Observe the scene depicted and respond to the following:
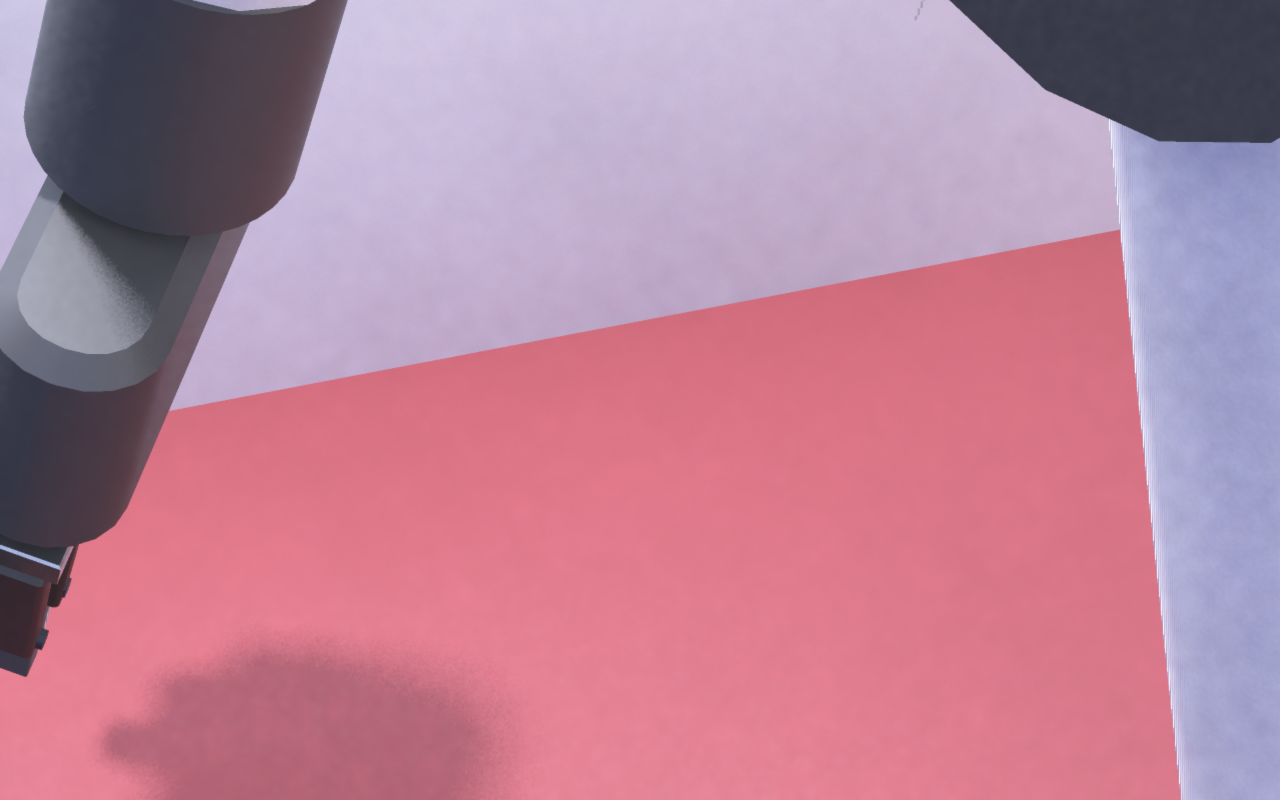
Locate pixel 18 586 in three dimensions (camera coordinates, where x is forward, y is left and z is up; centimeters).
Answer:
(73.4, 12.7, -3.8)

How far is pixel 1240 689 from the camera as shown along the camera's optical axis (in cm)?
52.1

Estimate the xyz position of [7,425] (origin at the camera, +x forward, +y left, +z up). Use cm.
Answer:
(68.7, 12.1, -0.5)

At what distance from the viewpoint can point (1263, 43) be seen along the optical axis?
1.410 feet

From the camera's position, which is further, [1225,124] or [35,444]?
[35,444]

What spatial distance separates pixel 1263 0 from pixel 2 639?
402 millimetres

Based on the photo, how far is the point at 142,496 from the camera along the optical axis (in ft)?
3.125

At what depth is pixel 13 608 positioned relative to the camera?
0.743 m

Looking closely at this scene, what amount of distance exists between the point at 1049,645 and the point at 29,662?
26.3 centimetres

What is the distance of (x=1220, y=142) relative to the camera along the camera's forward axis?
46.2cm

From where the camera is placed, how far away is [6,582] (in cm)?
73.4

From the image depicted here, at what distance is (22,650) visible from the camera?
2.487 ft

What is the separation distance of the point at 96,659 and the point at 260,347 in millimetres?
105

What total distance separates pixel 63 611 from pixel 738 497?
177mm

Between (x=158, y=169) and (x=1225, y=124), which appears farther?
(x=158, y=169)

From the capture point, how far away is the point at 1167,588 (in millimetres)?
531

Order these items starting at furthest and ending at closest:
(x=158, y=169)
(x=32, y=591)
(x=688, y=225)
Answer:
1. (x=688, y=225)
2. (x=32, y=591)
3. (x=158, y=169)

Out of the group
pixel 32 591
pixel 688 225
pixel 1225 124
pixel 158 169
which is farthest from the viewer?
pixel 688 225

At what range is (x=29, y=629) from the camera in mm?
749

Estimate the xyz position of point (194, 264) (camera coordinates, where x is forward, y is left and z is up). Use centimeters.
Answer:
(69.9, 8.7, 2.6)

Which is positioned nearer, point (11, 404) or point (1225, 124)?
point (1225, 124)

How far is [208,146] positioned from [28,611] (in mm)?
121

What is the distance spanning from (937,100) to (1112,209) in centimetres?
7.3
